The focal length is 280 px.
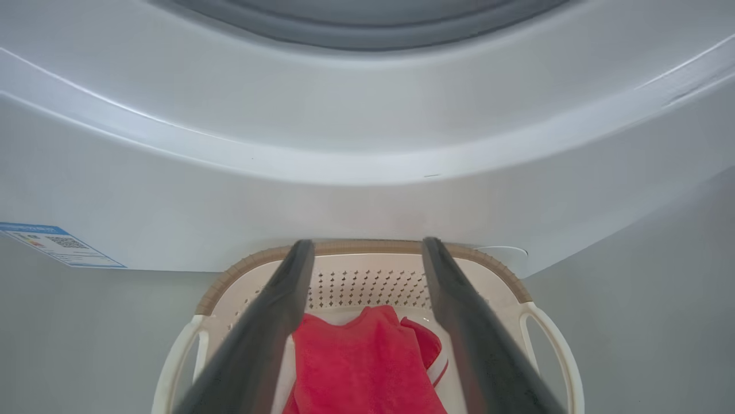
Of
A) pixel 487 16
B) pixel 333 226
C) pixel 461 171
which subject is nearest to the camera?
pixel 487 16

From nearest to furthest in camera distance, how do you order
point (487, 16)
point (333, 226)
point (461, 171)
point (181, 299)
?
point (487, 16), point (461, 171), point (333, 226), point (181, 299)

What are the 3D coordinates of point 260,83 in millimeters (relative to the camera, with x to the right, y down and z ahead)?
(-58, -65, 158)

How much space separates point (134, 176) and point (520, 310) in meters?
0.33

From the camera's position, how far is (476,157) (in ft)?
0.63

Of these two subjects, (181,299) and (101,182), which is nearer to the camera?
(101,182)

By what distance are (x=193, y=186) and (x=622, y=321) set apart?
0.62m

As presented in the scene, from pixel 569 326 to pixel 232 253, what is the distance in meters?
0.49

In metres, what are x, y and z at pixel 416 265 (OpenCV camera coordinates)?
(0.055, 0.072, 0.302)

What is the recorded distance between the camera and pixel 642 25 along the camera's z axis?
12.8cm

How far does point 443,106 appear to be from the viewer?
17.0 cm

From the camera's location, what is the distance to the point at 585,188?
0.688ft

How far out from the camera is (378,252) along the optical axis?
28.5 cm

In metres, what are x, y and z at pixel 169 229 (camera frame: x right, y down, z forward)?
(-0.185, 0.030, 0.264)

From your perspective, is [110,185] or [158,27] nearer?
[158,27]

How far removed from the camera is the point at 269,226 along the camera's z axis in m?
0.26

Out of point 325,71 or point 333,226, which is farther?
point 333,226

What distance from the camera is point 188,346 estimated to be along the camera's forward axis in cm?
21.5

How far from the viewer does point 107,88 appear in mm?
157

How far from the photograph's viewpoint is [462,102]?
168mm

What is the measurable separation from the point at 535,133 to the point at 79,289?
1.764 ft

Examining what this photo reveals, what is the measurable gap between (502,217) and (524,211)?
0.02 m

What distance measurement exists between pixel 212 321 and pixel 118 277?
23.8 cm
